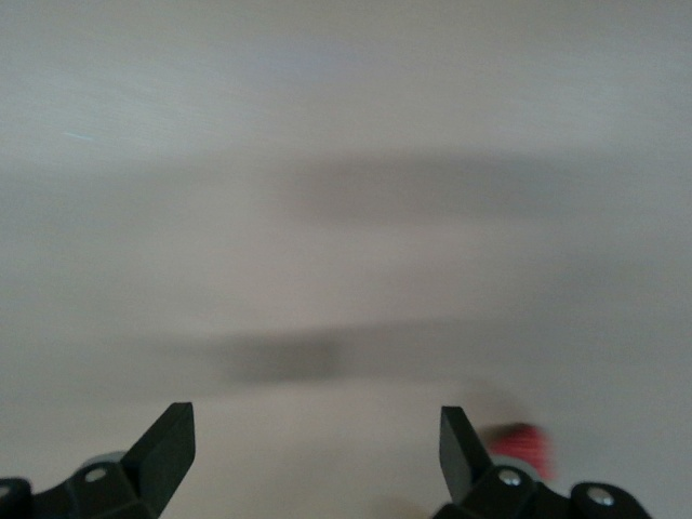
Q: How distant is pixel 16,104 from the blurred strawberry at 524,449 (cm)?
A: 28.7 centimeters
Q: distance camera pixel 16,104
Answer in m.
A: 0.174 meters
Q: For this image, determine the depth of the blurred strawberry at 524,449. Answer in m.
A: 0.217 meters
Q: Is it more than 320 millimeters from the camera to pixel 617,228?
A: No
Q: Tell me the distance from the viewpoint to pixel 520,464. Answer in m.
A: 0.210 meters
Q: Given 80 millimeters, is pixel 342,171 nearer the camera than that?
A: No
